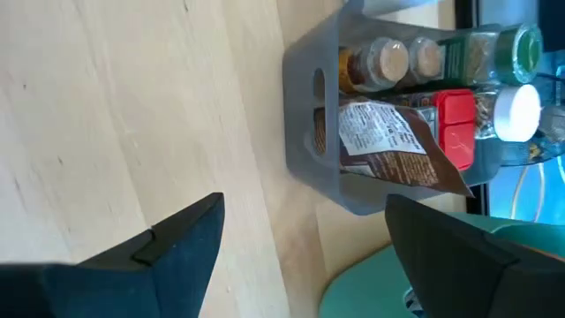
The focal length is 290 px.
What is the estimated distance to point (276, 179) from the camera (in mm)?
252

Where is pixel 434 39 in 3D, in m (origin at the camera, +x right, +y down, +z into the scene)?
(0.128, -0.098, 0.236)

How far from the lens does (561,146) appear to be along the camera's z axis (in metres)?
1.244

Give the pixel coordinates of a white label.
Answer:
(387, 145)

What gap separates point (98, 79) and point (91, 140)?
0.040 meters

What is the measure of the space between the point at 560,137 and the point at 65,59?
1735mm

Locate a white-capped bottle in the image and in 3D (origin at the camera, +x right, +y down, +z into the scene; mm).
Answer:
(517,108), at (179, -37, 215)

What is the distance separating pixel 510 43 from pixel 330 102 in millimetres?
151

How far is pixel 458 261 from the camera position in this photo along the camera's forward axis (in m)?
0.069

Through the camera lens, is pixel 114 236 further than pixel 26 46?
Yes

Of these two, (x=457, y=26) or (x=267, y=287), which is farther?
(x=457, y=26)

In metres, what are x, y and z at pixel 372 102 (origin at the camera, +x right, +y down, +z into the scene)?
(0.057, -0.034, 0.178)

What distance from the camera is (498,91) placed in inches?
8.79

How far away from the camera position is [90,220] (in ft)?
0.621

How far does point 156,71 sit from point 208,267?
15.8cm

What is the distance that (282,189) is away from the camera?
0.256 metres

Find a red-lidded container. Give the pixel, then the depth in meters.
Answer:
(455, 119), 0.219 meters

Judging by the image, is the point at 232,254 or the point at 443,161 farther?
the point at 232,254

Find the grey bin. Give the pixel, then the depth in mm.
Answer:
(311, 132), 203 mm

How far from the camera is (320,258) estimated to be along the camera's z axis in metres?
0.285

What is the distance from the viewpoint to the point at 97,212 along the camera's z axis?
0.626ft
